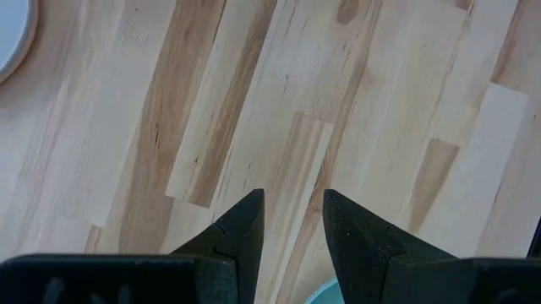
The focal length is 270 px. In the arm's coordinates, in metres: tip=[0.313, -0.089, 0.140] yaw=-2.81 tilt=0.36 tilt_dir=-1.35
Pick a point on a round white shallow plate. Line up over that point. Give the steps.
Round white shallow plate: pixel (15, 13)
Spot straight below the gripper: (277, 176)
Error right in the picture ≈ -0.235 m
Error up in the picture ≈ 0.149 m
Picture right, in the arm's axes = (cos(yaw), sin(yaw)) = (cos(-2.81), sin(-2.81)) = (-0.946, -0.326)
Picture up, in the arm's axes = (-sin(yaw), cos(yaw)) = (0.326, -0.946)
Move = error right × picture right + error up × picture up = -0.235 × (-0.946, -0.326) + 0.149 × (0.326, -0.946) = (0.271, -0.064) m
Target = tip + move = (0.313, -0.089) + (0.271, -0.064) = (0.584, -0.153) m
Distance to move = √(0.271² + (-0.064)²) = 0.278 m
Lined up already (within 0.02 m)? 0.278 ≥ 0.02, so no
